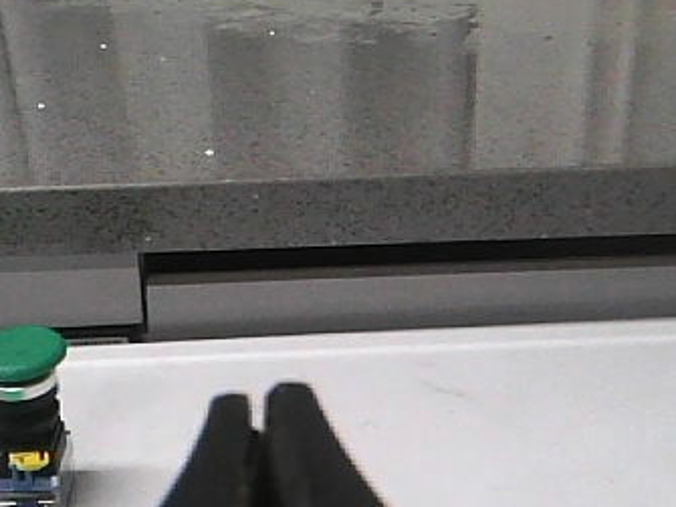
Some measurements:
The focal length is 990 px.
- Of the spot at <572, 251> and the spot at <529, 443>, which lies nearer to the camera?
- The spot at <529, 443> is the nearer one.
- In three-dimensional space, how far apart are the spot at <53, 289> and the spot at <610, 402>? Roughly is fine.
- Roughly 12 inches in a straight line.
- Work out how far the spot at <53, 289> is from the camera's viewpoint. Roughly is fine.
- Its depth is about 21 inches.
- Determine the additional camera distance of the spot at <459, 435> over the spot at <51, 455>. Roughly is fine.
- The spot at <459, 435> sits 3 inches further back.
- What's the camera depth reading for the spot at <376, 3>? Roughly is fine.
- Depth: 40 inches.
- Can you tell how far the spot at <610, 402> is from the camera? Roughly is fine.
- Somewhere near 20 inches.
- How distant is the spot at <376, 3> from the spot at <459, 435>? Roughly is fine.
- That's roughly 25 inches.
